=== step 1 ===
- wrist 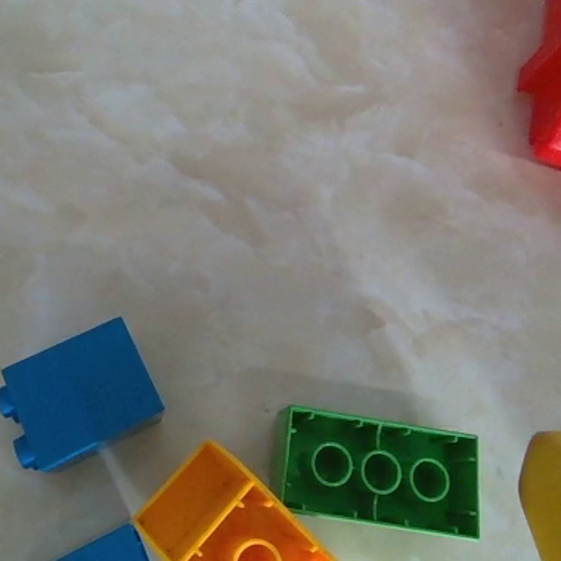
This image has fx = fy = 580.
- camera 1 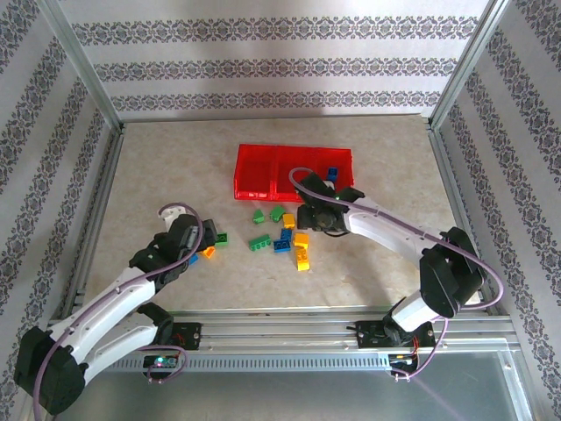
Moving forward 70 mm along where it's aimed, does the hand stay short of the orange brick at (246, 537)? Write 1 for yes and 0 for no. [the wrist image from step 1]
0
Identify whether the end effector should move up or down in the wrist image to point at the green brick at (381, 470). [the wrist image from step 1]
Down
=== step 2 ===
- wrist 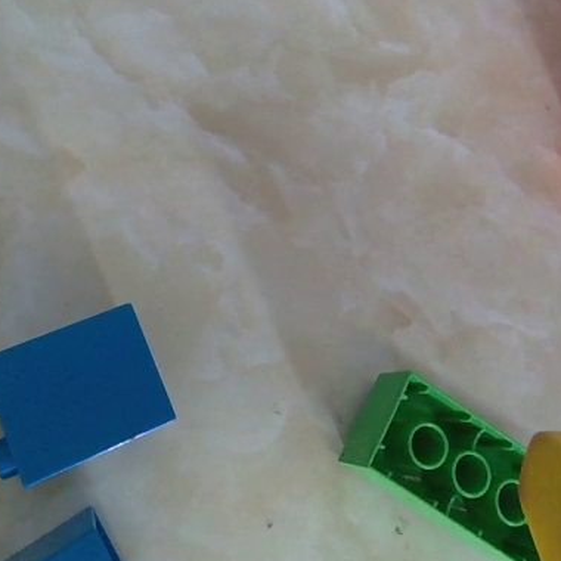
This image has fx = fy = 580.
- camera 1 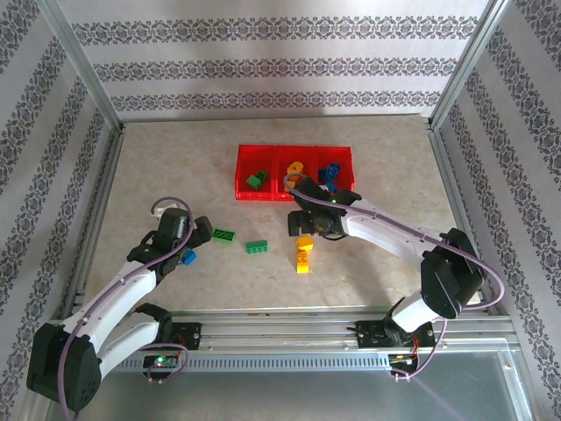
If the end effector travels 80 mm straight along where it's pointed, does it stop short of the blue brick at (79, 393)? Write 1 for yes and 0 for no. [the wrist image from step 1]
0
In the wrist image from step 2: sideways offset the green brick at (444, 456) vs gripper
62 mm right
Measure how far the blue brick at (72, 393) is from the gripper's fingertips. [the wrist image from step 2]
59 mm
